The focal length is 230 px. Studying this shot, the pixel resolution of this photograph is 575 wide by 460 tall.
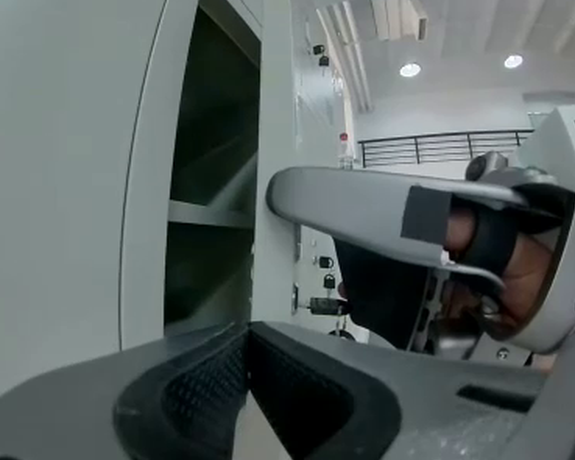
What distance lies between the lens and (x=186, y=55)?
0.433 feet

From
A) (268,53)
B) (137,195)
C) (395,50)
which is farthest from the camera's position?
(395,50)

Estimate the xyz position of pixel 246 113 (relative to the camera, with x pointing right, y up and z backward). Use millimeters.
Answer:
(-74, 229, -423)

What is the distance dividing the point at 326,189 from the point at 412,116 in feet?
24.00

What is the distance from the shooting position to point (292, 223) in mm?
122

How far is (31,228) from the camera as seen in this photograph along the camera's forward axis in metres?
0.06

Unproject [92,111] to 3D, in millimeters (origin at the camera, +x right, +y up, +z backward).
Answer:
(-90, 56, -79)

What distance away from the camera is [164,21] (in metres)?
0.11

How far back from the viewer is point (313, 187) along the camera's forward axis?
0.320 feet

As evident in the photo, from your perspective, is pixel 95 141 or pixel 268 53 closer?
pixel 95 141

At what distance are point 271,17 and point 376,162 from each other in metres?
6.85

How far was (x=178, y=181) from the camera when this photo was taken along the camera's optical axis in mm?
481

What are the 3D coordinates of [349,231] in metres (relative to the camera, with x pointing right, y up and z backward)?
(0.024, -0.001, -0.091)

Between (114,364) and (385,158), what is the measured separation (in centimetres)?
699.4

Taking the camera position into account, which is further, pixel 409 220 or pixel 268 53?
pixel 268 53

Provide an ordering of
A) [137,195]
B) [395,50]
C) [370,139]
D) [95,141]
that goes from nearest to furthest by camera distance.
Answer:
[95,141], [137,195], [395,50], [370,139]

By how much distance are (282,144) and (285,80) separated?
0.04 metres

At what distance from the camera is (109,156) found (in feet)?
0.30

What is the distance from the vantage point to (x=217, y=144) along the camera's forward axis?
0.45 meters

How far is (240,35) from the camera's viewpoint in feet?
0.72

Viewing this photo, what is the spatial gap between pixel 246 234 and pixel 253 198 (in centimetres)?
6.6

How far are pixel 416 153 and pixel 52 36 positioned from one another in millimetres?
7078

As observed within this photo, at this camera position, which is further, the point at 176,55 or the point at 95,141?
the point at 176,55
